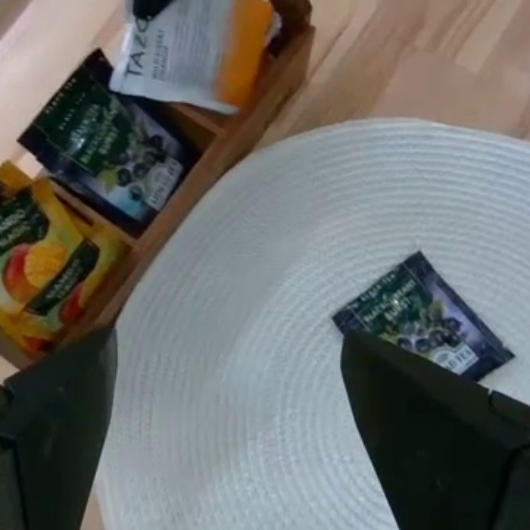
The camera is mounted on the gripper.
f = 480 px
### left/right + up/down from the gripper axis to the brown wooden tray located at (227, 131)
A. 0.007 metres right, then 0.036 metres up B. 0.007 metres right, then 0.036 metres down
A.

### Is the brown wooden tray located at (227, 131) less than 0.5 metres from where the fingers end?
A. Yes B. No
A.

